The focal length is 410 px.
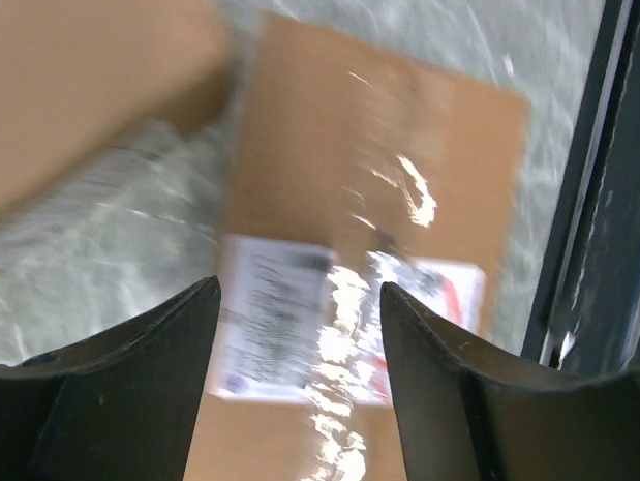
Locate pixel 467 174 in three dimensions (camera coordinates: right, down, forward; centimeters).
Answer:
(7.6, -3.4, 20.8)

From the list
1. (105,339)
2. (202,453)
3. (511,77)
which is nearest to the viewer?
(105,339)

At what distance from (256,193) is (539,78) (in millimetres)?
269

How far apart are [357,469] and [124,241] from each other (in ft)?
0.64

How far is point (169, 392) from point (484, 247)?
171 mm

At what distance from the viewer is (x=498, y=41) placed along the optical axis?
1.024 feet

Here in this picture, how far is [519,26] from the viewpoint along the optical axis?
0.32 metres

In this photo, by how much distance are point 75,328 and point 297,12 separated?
0.26 metres

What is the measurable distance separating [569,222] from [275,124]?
0.920ft

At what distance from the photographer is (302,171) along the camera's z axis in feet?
0.62

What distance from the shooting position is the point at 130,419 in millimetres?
80

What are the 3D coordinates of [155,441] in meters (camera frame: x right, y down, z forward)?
(-0.038, 0.047, 0.093)

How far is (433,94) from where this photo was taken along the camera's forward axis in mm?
201

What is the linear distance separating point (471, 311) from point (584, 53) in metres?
0.26

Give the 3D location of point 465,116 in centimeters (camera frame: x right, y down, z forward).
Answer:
(7.4, -6.3, 20.6)

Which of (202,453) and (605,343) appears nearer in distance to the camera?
(202,453)

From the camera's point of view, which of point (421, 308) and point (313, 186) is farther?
point (313, 186)

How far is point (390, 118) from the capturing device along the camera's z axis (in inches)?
7.73

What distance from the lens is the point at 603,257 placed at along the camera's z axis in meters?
0.35

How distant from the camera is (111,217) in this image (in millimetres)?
257

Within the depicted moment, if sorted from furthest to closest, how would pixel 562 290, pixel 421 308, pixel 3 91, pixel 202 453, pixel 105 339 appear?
1. pixel 562 290
2. pixel 202 453
3. pixel 3 91
4. pixel 421 308
5. pixel 105 339

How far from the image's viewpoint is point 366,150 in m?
0.20

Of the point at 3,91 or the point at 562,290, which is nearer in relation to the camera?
the point at 3,91
